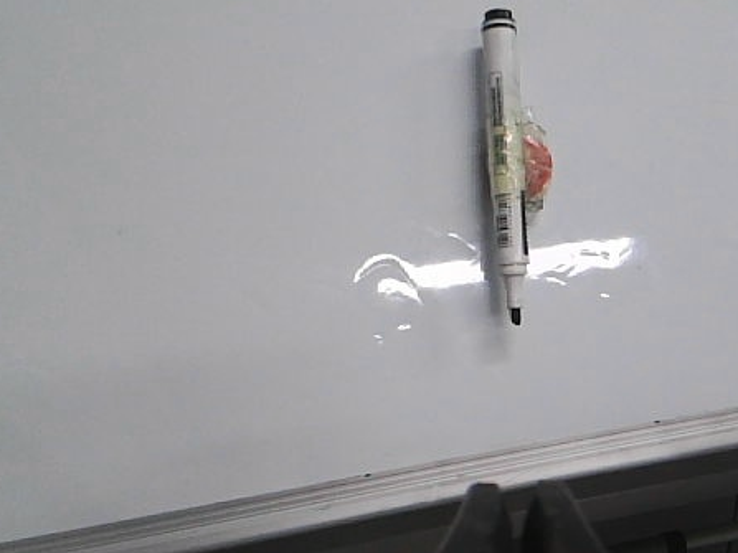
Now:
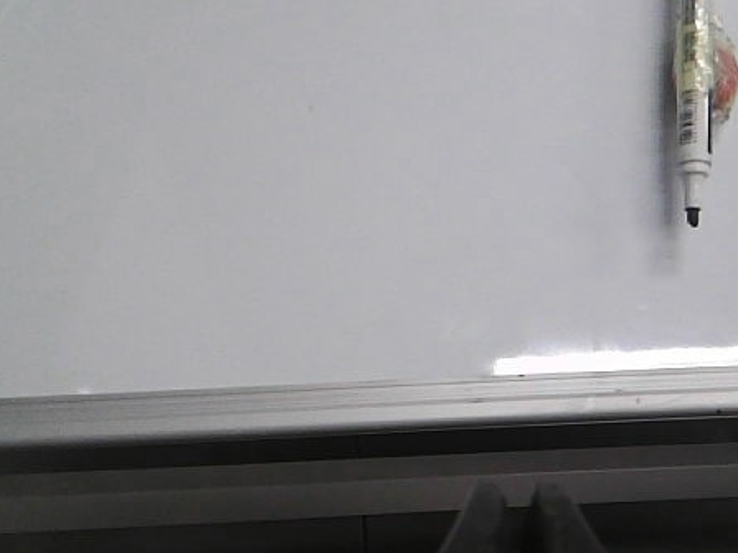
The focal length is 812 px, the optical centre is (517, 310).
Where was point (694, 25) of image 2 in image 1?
[502, 128]
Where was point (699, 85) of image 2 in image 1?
[511, 189]
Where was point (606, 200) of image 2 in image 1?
[435, 296]
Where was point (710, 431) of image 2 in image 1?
hidden
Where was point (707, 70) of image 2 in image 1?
[518, 173]
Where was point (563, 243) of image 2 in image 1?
[397, 343]
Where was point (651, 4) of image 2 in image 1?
[462, 92]
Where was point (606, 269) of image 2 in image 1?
[441, 363]
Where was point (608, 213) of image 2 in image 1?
[438, 308]
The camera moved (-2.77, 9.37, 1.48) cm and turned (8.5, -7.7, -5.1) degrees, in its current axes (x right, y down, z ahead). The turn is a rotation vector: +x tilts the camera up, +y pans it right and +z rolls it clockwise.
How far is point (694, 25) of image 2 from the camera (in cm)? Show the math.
Same point in image 1: (502, 128)
Lens distortion: small
Corrected for the turn = (502, 128) rotated by (-8.5, 7.7, 5.1) degrees = (621, 255)
Shift in y = 255 - 25 = 230 px
Pixels from centre = 255 - 310 = -55 px
Depth = (focal length * move down - pixels from centre * move ahead) / shift = (812 * 9.37 - (-55) * 1.48) / 230 = (7608.44 - (-81.4)) / 230 = 7689.84 / 230 = 33.4 cm
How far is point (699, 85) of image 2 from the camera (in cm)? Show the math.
Same point in image 1: (511, 189)
Lens distortion: small
Corrected for the turn = (511, 189) rotated by (-8.5, 7.7, 5.1) degrees = (626, 315)
Shift in y = 315 - 85 = 230 px
Pixels from centre = 315 - 310 = 5 px
Depth = (focal length * move down - pixels from centre * move ahead) / shift = (812 * 9.37 - 5 * 1.48) / 230 = (7608.44 - 7.4) / 230 = 7601.04 / 230 = 33.0 cm
